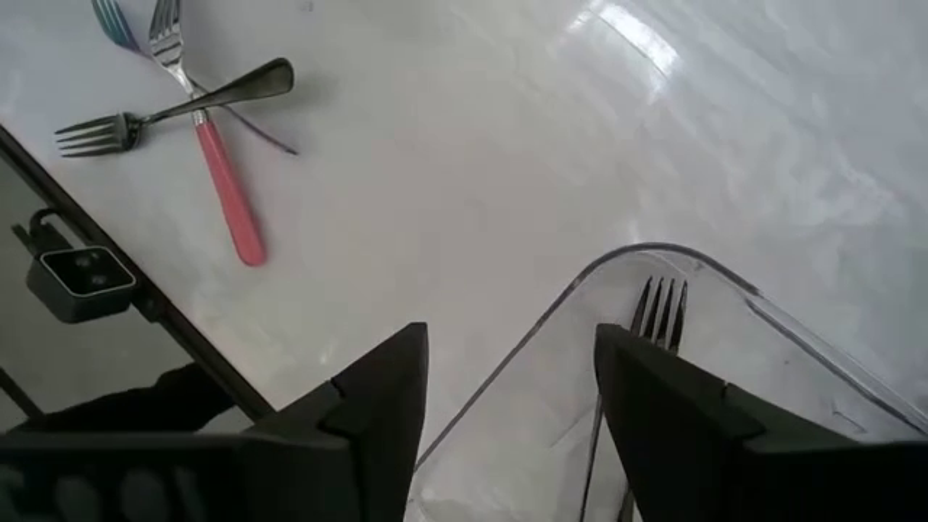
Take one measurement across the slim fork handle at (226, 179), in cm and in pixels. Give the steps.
True span ≈ 10.7 cm
Edges: (203, 111), (256, 266)
Apparent span = √((256 − 203)² + (266 − 111)²) = 164 px
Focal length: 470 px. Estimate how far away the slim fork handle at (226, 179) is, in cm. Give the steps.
Depth = focal length × true span / apparent span = 470 × 10.7 / 164 = 30.7 cm
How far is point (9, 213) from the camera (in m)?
0.386
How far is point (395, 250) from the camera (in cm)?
28.7
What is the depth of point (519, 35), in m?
0.248
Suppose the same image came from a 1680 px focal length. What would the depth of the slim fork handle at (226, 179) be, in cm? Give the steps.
Depth = focal length × true span / apparent span = 1680 × 10.7 / 164 = 109.6 cm
